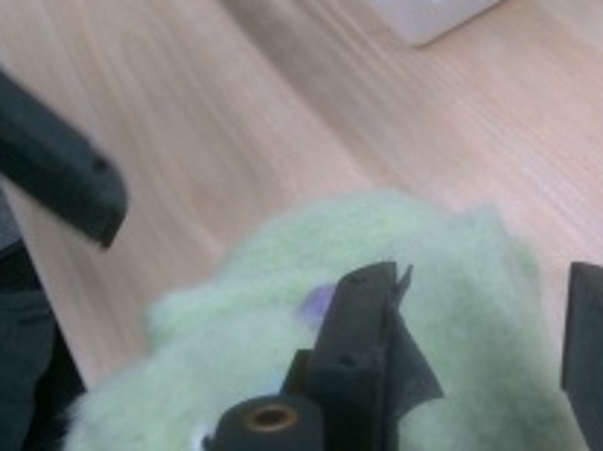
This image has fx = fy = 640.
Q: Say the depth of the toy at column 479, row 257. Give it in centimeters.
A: It's roughly 11.2 centimeters from the lens.
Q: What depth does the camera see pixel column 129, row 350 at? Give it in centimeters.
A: Approximately 19.3 centimeters.
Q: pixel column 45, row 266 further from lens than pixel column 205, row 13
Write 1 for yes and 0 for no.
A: 0
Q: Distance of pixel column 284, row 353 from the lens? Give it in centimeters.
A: 11.3 centimeters from the camera.
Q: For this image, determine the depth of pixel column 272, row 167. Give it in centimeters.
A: About 21.5 centimeters from the camera.
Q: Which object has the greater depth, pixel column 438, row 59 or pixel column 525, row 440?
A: Probably pixel column 438, row 59.
